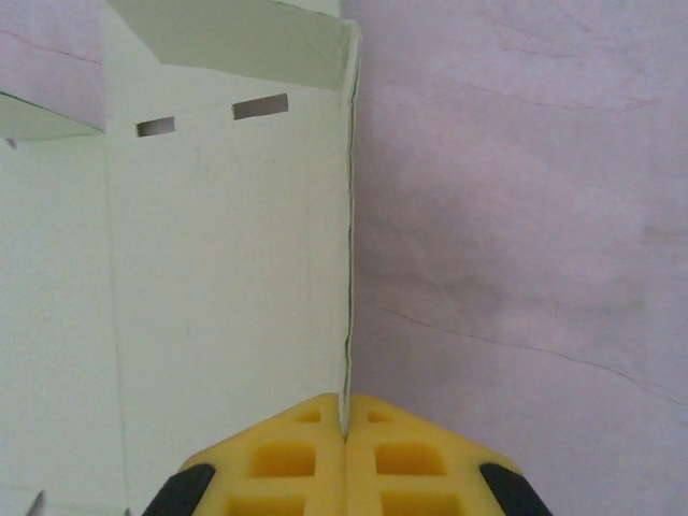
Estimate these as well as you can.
Given 7 cm, is pixel (377, 188) nearer the camera than that?
No
Please report the distance between the lens and pixel (282, 287). Reply in plain English.
Looking through the camera, pixel (282, 287) is about 14.3 cm away.
What's the straight distance from pixel (532, 89) over to pixel (499, 126)? Reply in plain English.
Straight-line distance, pixel (532, 89) to pixel (499, 126): 1.4 cm.
what is distance of pixel (532, 89) to the camera
Reply in plain English.
Pixel (532, 89) is at a depth of 12.6 cm.
